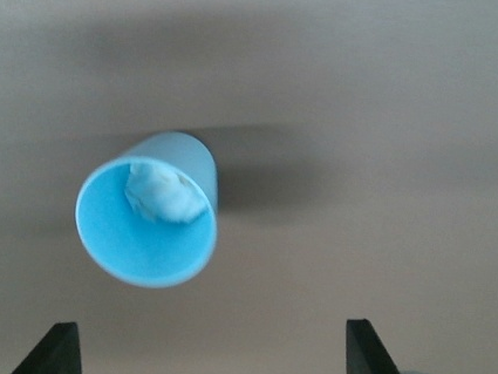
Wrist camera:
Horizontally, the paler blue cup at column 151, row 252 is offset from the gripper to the left.
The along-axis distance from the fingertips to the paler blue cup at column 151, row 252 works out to 116 millimeters.
